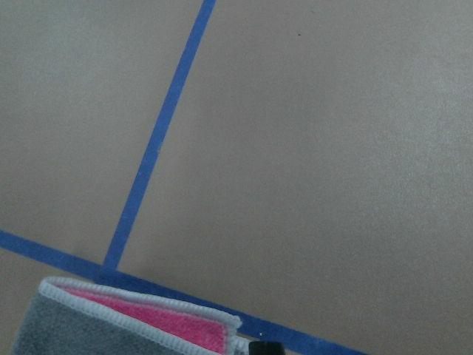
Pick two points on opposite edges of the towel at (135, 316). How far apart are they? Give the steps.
Actual span ≈ 10.9 cm
Opposite edges: (25, 316), (235, 316)
Span in the image = 235 - 25 = 210 px
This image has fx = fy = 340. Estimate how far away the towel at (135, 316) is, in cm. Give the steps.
Depth = focal length * actual span / span in the image = 340 * 10.9 / 210 = 17.6 cm
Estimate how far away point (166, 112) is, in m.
0.234
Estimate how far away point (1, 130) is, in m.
0.256
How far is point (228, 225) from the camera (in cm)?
20.0
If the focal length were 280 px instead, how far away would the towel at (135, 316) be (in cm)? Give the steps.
Depth = focal length * actual span / span in the image = 280 * 10.9 / 210 = 14.5 cm
